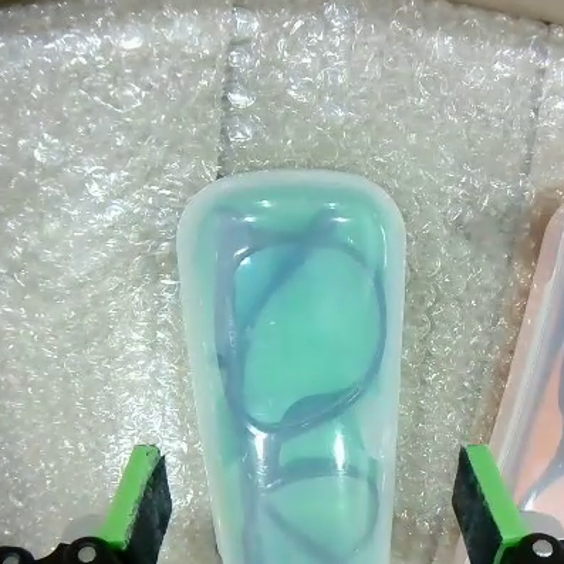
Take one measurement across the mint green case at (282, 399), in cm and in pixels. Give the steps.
Actual size ≈ 6.4 cm
Edges: (195, 399), (398, 399)
Size in the image = 398 - 195 = 203 px
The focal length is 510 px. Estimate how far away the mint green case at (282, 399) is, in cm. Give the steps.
Distance from the camera = focal length × actual size / size in the image = 510 × 6.4 / 203 = 16.1 cm
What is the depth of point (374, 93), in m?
0.13
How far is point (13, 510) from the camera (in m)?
0.17
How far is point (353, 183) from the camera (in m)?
0.14
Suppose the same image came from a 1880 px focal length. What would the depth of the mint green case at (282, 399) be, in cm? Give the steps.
Distance from the camera = focal length × actual size / size in the image = 1880 × 6.4 / 203 = 59.3 cm
